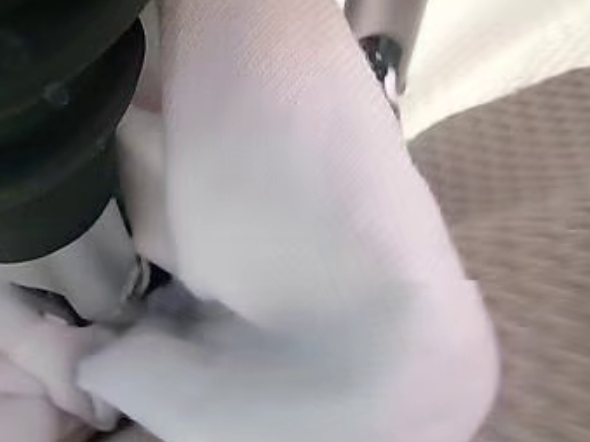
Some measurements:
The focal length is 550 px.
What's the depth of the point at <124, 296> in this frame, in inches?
3.7 in
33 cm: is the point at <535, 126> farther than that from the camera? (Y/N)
N
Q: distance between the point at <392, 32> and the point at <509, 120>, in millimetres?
35 mm
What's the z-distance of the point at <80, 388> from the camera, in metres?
0.098 m
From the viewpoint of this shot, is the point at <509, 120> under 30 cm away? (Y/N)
Y
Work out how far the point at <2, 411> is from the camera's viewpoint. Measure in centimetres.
9.2 cm
